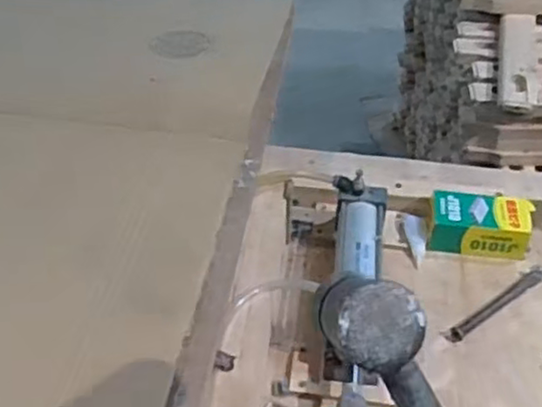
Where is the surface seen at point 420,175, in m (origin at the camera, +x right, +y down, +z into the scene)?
(0.216, -0.041, 0.983)

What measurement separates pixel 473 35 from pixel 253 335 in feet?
3.041

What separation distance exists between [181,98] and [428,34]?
3.602ft

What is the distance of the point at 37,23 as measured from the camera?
91.9 cm

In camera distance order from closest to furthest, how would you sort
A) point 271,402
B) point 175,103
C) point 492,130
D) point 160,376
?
point 160,376 < point 271,402 < point 175,103 < point 492,130

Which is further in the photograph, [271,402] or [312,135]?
[312,135]

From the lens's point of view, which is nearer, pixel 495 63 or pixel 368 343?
pixel 368 343

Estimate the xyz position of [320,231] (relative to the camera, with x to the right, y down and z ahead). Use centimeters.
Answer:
(6.5, 3.6, 89.0)

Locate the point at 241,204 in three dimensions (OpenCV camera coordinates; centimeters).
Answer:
(-3.1, 0.1, 70.4)

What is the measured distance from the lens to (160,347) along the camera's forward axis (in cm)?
57.9

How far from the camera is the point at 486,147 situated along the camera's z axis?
4.219 feet

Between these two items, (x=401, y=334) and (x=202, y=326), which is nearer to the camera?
(x=401, y=334)

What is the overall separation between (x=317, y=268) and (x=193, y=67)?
29.3 centimetres

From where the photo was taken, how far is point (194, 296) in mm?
618

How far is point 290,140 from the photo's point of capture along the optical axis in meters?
2.216

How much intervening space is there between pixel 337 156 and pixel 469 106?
0.400 m

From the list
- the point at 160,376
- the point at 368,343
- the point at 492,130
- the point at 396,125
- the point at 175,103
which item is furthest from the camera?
the point at 396,125

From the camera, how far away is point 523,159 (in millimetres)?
1297

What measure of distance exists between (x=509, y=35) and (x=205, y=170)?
2.811 ft

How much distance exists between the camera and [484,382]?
0.737 meters

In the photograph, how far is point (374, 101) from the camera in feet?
7.225

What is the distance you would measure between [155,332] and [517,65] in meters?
0.932

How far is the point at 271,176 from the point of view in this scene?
2.759ft
